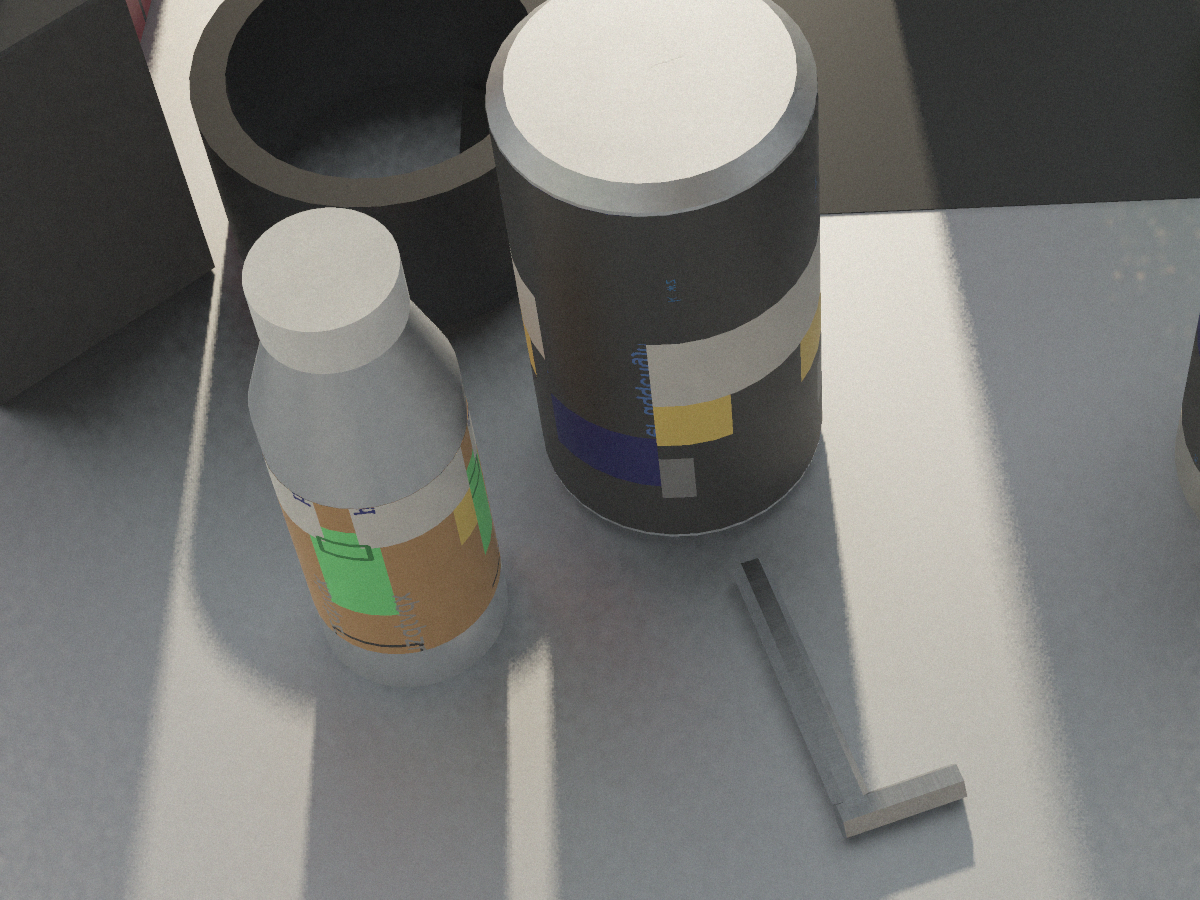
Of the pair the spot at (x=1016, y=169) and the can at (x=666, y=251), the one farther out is the spot at (x=1016, y=169).
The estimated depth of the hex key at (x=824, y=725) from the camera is 20.5 in.
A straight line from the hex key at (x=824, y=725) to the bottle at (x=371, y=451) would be 4.7 in long.
